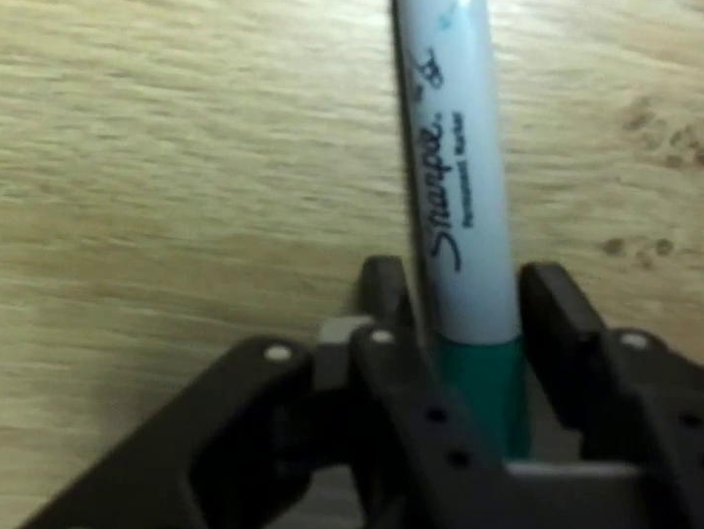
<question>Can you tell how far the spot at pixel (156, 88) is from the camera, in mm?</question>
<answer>Roughly 160mm from the viewpoint.</answer>
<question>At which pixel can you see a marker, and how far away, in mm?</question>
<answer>(460, 131), 151mm</answer>
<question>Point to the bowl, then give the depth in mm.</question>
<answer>I'd need a view that shows the bowl, and this one doesn't.</answer>
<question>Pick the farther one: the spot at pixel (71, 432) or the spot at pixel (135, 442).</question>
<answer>I'd go with the spot at pixel (71, 432).</answer>
